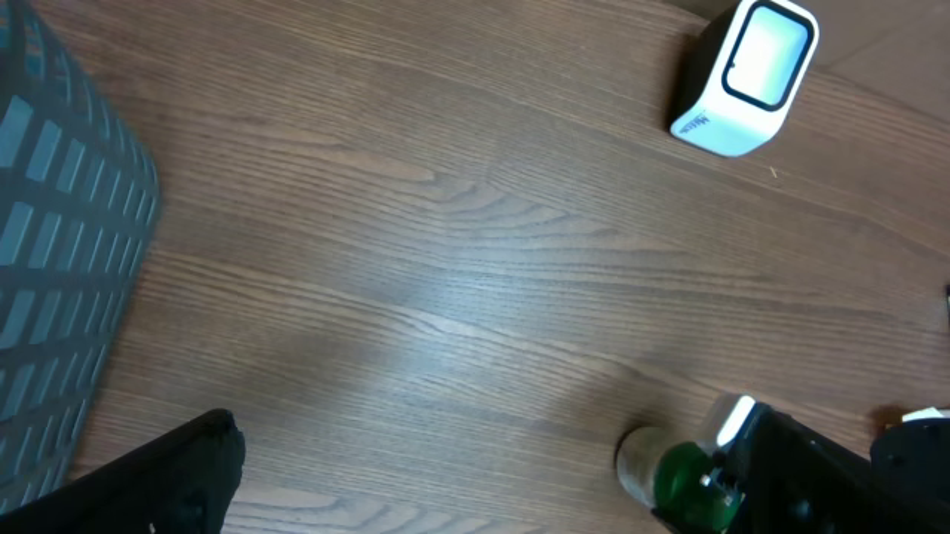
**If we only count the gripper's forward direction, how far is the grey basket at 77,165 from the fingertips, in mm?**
The grey basket at 77,165: 153 millimeters.

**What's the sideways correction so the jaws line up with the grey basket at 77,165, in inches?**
Approximately 7.4 inches to the left.

